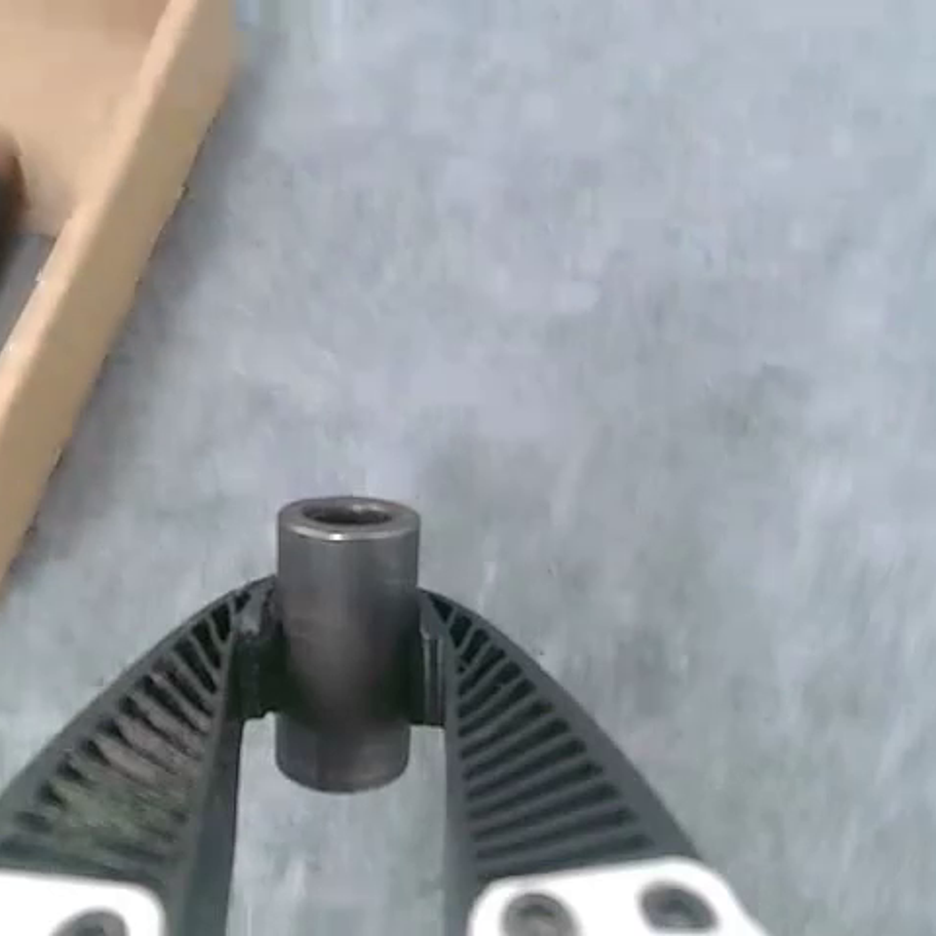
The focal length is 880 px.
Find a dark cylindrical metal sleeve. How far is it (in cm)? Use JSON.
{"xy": [348, 564], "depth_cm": 11.6}
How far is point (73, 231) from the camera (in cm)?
17.3
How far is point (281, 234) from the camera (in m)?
0.226
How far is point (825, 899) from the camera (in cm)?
17.6
